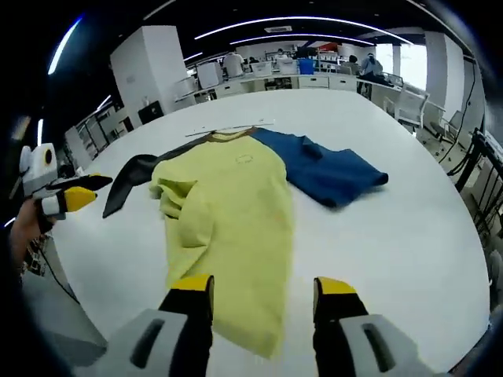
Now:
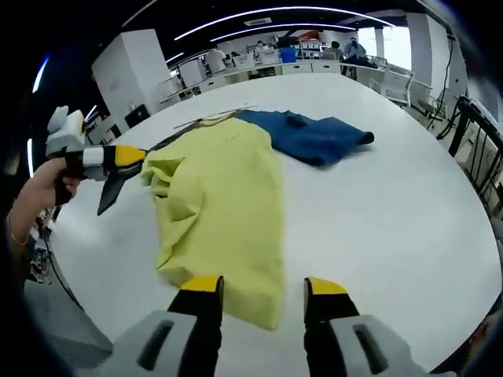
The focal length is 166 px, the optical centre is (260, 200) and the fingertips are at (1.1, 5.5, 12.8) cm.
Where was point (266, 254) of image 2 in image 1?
[273, 293]
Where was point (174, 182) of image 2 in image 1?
[186, 210]
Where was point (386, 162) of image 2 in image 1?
[398, 205]
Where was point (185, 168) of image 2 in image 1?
[197, 193]
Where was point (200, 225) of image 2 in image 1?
[209, 256]
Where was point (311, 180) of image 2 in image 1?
[323, 220]
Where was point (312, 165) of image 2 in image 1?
[325, 205]
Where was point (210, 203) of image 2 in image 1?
[220, 233]
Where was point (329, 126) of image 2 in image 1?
[346, 161]
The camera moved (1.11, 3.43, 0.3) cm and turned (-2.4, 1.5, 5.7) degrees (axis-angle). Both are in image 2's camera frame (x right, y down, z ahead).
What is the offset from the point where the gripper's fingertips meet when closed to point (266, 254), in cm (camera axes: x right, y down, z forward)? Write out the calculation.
Same point in image 1: (273, 293)
Lens distortion: too large to triangulate
Depth ≈ 13.8 cm
Right of the camera = (x - centre x) * depth / focal length = (266 - 260) * 13.8 / 166 = 0.5 cm
Down from the camera = (y - centre y) * depth / focal length = (254 - 200) * 13.8 / 166 = 4.5 cm
Offset = (right, down, depth) - fingertips = (0.5, 4.5, 13.8) - (1.1, 5.5, 12.8) = (-0.6, -1.0, 1.0) cm
Would the fingertips close on that exact spot? maybe
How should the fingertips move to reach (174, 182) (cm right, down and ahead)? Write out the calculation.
Same point in image 1: (186, 210)
Lens distortion: too large to triangulate
Depth ≈ 18.4 cm
Right of the camera ≈ -10.6 cm
Down from the camera ≈ -2.3 cm
Offset = (right, down, depth) - fingertips = (-10.6, -2.3, 18.4) - (1.1, 5.5, 12.8) = (-11.7, -7.8, 5.6) cm
Would the fingertips close on that exact spot? no
